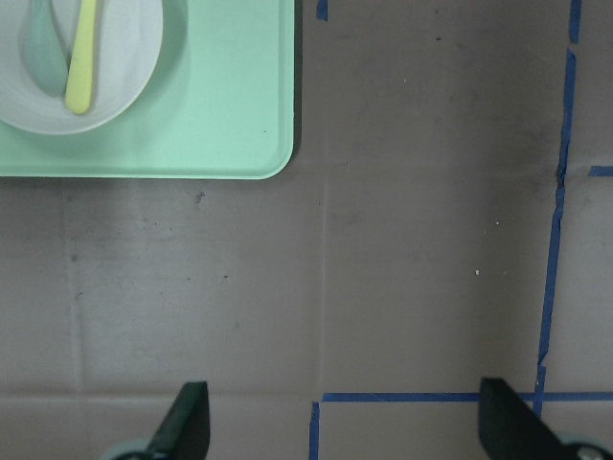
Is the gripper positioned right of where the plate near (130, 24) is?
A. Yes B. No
A

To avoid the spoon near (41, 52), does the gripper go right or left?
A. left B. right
B

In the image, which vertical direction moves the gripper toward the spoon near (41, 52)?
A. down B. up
B

